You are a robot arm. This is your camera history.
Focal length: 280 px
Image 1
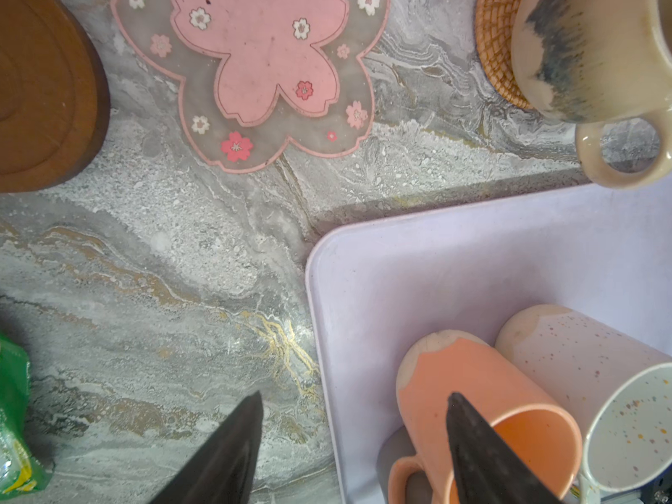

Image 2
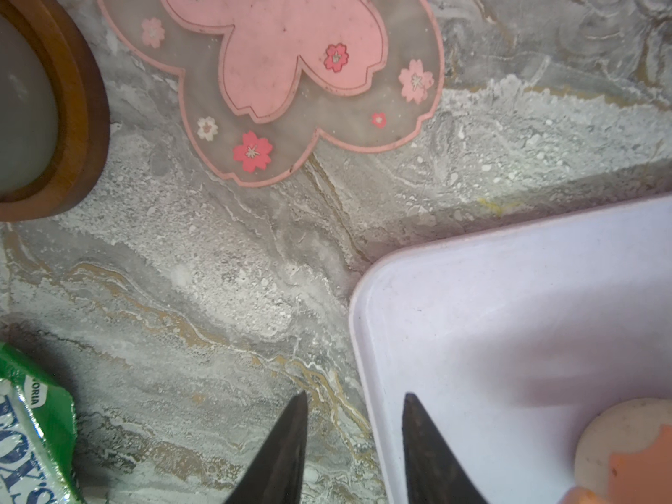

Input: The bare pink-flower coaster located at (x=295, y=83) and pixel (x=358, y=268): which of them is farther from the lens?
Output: pixel (x=358, y=268)
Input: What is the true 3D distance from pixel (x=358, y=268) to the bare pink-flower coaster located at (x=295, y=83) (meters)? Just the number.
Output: 0.087
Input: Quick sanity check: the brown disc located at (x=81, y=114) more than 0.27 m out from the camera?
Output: no
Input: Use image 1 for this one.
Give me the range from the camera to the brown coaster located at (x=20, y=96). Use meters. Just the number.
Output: 0.158
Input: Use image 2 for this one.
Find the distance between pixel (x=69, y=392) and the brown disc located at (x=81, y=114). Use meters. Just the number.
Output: 0.158
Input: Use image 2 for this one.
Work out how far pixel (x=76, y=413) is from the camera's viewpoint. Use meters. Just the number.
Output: 0.196
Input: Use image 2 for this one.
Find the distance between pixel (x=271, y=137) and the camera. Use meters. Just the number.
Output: 0.135
